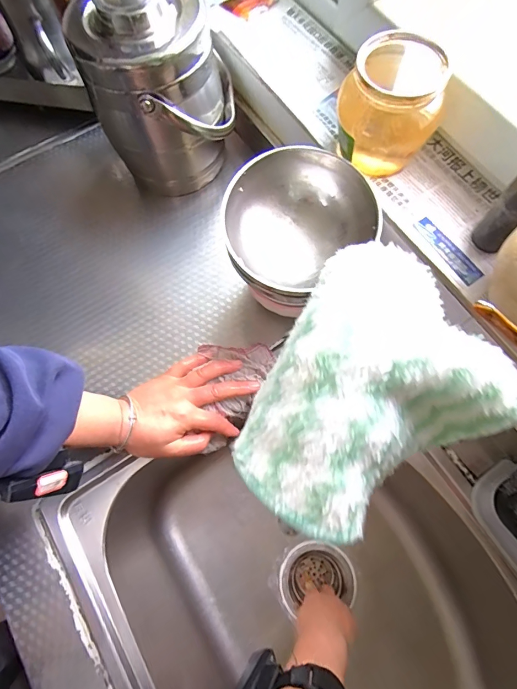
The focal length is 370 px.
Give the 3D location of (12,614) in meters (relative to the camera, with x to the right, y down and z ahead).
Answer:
(-0.367, 0.404, 0.554)

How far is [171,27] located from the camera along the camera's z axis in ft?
1.276

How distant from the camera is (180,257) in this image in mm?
514

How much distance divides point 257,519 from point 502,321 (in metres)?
0.484

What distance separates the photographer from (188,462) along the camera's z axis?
1.888ft

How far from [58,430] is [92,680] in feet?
1.478

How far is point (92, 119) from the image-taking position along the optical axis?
584 millimetres

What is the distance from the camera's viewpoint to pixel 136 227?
0.535 meters

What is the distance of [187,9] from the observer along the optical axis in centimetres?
38.9

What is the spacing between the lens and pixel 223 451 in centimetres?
58.7

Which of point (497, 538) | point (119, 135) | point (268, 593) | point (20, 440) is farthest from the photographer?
point (268, 593)

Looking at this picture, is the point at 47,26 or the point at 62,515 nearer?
the point at 62,515

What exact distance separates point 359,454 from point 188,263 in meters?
0.436

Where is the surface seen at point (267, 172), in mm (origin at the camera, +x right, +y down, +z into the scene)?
(9, -179, 385)

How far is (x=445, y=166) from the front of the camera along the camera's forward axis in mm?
408

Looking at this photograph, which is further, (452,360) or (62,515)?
(62,515)

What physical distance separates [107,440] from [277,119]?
0.445 metres

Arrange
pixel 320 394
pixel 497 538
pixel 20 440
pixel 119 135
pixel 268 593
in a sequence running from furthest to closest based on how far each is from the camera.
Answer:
pixel 268 593 → pixel 119 135 → pixel 497 538 → pixel 20 440 → pixel 320 394

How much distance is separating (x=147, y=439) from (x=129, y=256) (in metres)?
0.266

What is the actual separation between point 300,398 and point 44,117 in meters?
0.713

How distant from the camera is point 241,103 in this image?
1.674 ft

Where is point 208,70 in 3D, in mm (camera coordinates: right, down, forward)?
(-57, -311, 421)

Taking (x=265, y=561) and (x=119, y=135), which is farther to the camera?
(x=265, y=561)
